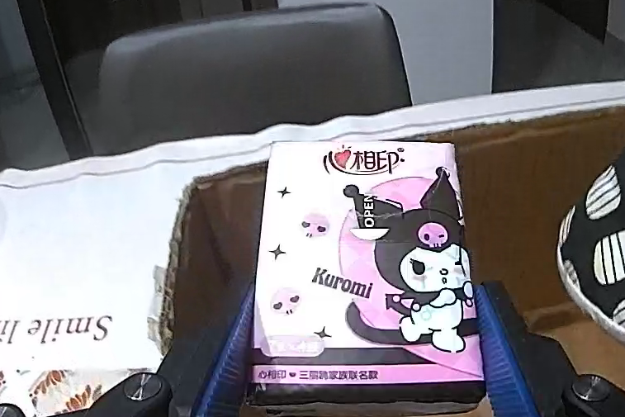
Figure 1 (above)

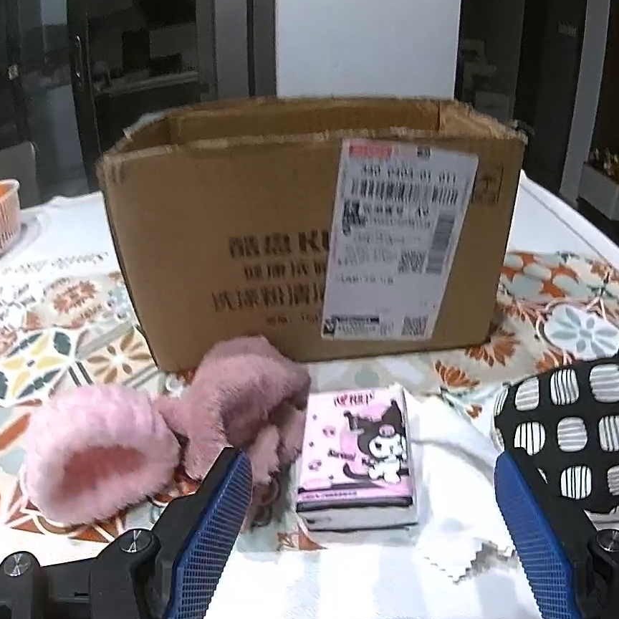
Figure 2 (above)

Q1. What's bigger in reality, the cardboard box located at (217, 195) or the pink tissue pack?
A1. cardboard box

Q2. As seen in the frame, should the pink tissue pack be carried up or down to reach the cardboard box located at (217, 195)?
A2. up

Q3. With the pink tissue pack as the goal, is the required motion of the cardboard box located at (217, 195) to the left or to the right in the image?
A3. right

